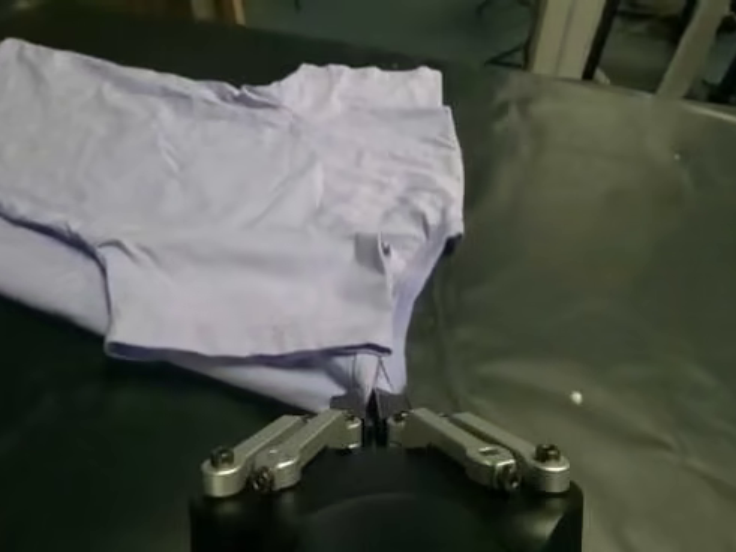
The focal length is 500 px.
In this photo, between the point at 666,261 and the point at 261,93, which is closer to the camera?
the point at 666,261

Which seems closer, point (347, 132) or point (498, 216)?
point (498, 216)

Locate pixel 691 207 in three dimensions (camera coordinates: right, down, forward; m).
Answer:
(0.245, -0.052, 0.384)

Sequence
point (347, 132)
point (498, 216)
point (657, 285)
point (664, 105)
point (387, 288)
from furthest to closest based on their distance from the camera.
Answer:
point (664, 105) > point (347, 132) > point (498, 216) > point (657, 285) > point (387, 288)

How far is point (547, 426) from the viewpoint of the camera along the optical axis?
0.255m

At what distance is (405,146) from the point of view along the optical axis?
15.73 inches

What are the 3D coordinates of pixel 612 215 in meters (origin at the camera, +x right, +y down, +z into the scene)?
(0.182, -0.045, 0.376)

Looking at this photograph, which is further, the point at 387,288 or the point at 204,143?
the point at 204,143

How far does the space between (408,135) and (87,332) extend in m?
0.280

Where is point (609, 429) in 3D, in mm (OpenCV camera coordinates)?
(123, 79, 255)

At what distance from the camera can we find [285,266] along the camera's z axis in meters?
0.292

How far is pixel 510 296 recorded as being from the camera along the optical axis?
317 millimetres

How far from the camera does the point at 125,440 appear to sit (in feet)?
0.797

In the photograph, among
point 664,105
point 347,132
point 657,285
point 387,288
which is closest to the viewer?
point 387,288

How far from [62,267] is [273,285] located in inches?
5.56

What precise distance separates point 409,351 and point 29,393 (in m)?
0.212

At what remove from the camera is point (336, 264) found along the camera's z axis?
29.3cm

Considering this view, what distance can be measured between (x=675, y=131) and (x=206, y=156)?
41.5cm

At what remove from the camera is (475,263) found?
1.102 feet

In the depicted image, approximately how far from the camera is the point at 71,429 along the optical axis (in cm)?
24.6

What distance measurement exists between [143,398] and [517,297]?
9.02 inches

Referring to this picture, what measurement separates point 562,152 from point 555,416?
0.259m

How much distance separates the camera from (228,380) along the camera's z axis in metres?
0.260
